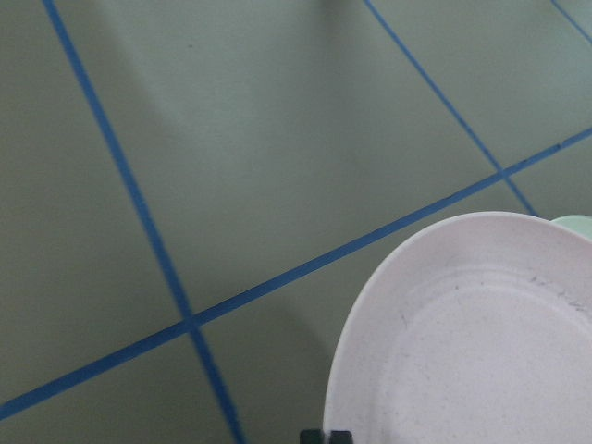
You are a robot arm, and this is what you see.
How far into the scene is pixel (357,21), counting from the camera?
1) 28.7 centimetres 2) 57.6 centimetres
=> 2) 57.6 centimetres
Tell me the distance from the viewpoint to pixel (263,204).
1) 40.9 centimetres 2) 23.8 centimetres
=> 1) 40.9 centimetres
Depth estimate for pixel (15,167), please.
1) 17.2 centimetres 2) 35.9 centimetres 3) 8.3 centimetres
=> 2) 35.9 centimetres
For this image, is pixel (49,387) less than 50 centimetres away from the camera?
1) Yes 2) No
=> 1) Yes
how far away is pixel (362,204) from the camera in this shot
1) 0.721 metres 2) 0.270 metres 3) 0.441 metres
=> 3) 0.441 metres
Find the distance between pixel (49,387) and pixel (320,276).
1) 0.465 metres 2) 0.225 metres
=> 2) 0.225 metres
